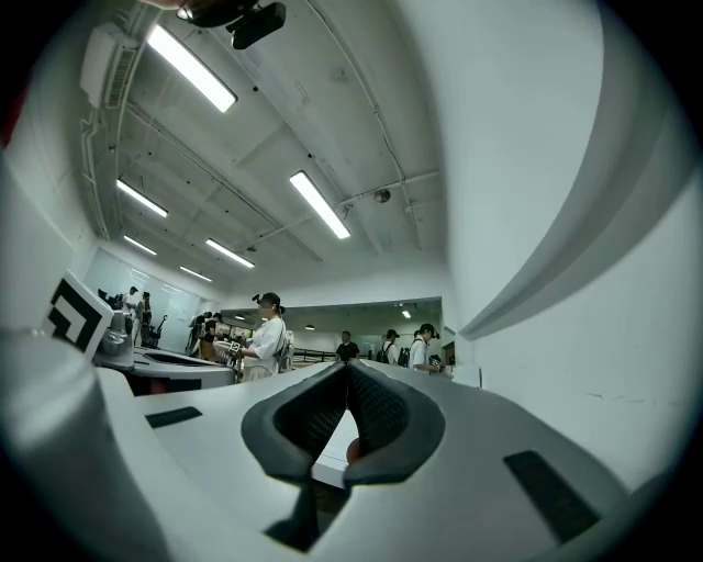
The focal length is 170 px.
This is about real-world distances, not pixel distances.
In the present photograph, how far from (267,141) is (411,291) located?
3.153m

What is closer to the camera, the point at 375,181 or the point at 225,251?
the point at 375,181

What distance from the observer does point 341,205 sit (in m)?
2.317

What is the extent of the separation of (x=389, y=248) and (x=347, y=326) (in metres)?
2.790

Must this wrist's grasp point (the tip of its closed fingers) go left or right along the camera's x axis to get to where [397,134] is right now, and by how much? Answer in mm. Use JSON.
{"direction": "right", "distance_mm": 474}

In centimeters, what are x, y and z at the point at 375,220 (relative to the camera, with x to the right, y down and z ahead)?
(39.0, -93.9, 257.9)

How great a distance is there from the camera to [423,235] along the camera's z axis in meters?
2.647

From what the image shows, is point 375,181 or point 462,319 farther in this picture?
point 375,181

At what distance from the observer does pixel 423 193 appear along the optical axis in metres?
1.920

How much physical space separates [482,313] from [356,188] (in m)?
2.122

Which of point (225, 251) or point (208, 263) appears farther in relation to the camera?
point (208, 263)

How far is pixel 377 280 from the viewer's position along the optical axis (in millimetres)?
3232

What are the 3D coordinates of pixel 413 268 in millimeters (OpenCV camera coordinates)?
(1165, -184, 2977)

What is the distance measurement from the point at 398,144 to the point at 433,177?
57.8cm

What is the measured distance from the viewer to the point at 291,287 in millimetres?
4262

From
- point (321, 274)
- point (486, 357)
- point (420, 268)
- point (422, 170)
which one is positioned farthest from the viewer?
point (321, 274)

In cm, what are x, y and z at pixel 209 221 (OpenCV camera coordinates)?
(-347.0, -140.1, 323.1)

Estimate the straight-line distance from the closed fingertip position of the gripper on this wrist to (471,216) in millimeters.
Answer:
1318

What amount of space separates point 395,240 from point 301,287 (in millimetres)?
2532

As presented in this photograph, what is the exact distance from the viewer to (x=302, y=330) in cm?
509.0

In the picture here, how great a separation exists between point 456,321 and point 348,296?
2.031m

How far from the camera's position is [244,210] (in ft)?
9.664

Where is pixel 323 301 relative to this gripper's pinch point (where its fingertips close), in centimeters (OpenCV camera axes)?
(-60.1, 46.1, 353.0)

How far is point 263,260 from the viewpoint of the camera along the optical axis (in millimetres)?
4704

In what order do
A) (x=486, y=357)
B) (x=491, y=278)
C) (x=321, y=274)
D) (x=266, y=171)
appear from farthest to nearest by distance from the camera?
(x=321, y=274)
(x=266, y=171)
(x=486, y=357)
(x=491, y=278)

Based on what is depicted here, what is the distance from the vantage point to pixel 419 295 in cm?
275.1

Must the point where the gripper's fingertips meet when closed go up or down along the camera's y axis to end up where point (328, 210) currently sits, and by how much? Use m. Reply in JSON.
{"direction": "up", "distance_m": 0.907}
